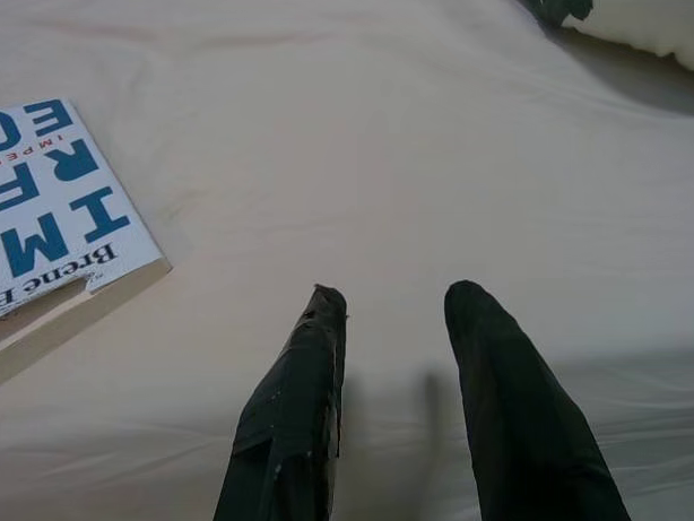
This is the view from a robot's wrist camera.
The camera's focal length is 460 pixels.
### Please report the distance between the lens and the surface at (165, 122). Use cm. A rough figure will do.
33 centimetres

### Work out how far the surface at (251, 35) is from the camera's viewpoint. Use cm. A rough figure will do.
38 centimetres

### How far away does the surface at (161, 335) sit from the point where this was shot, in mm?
226 millimetres

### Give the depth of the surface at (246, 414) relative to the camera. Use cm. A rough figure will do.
7 centimetres

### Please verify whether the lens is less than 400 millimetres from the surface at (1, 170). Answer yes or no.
yes

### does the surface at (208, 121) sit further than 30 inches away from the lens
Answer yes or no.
no

